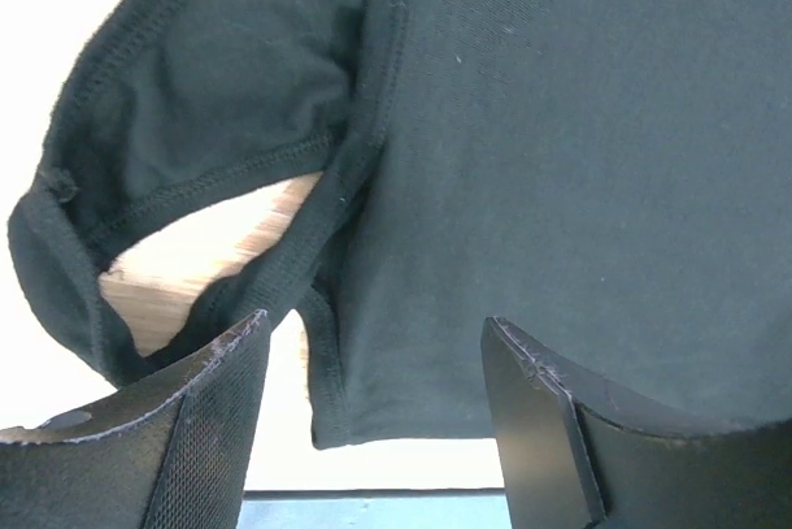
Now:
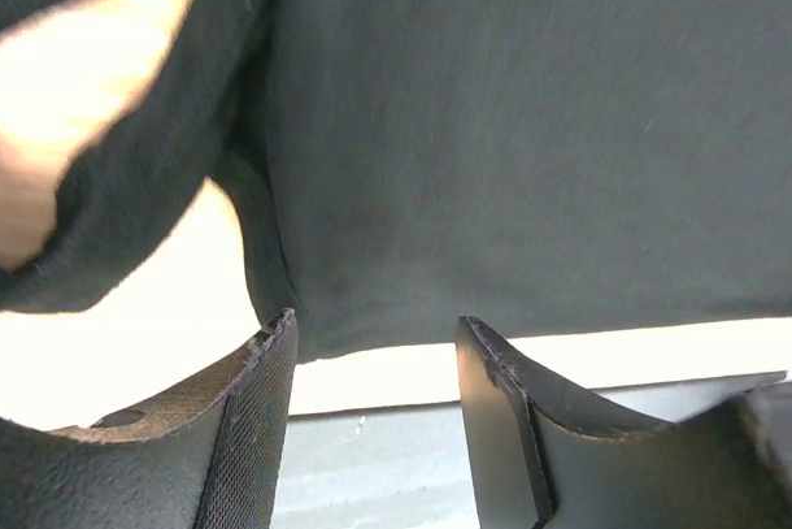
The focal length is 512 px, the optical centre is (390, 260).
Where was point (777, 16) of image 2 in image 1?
[695, 211]
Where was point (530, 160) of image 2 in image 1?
[518, 301]
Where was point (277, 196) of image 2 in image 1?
[338, 320]
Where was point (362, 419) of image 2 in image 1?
[369, 500]
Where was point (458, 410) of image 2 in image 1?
[449, 499]
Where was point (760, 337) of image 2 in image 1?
hidden
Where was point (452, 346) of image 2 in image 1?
[449, 442]
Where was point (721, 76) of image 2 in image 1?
[659, 248]
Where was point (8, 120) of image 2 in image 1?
[175, 260]
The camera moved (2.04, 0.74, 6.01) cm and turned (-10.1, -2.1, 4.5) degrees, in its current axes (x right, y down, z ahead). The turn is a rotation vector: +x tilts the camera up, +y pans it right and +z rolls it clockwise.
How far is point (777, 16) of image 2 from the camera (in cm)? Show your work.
Same point in image 1: (695, 211)
Lens distortion: small
Without the rotation = (695, 211) rotated by (10.1, 2.1, -4.5) degrees = (725, 89)
Parallax in y = 89 - 16 = 73 px
Pixels from centre = 89 - 260 = -171 px
Depth = (focal length · move down - pixels from centre · move ahead) / parallax = (512 · 0.74 - (-171) · 6.01) / 73 = (378.88 - (-1027.71)) / 73 = 1406.59 / 73 = 19.3 cm
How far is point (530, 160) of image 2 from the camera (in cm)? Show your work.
Same point in image 1: (518, 301)
Lens distortion: small
Without the rotation = (518, 301) rotated by (10.1, 2.1, -4.5) degrees = (538, 199)
Parallax in y = 199 - 160 = 39 px
Pixels from centre = 199 - 260 = -61 px
Depth = (focal length · move down - pixels from centre · move ahead) / parallax = (512 · 0.74 - (-61) · 6.01) / 39 = (378.88 - (-366.61)) / 39 = 745.49 / 39 = 19.1 cm
